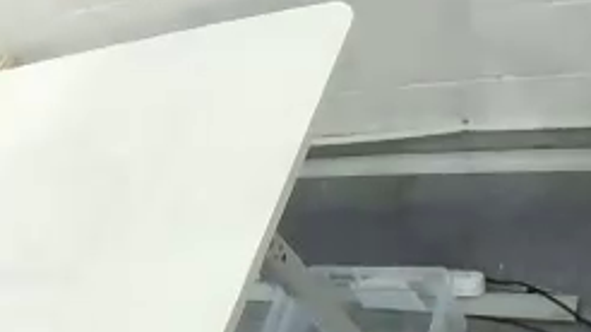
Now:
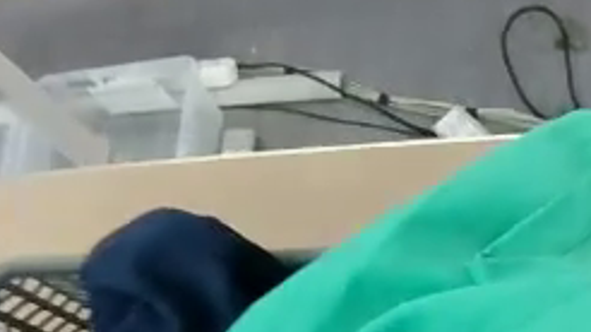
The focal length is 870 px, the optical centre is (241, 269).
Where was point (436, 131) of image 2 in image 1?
out of view
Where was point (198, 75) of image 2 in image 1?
[449, 285]
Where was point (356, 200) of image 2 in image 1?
out of view
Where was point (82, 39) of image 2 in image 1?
[346, 235]
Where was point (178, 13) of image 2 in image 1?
[437, 224]
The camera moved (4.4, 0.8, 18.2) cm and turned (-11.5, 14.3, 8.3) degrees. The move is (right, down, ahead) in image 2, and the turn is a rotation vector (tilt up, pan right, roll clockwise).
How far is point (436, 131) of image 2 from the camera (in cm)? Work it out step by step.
Match in image 1: out of view, so can't triangulate
Estimated depth ≈ 146.7 cm
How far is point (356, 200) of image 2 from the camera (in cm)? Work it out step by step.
Match in image 1: out of view, so can't triangulate
Estimated depth ≈ 50.5 cm
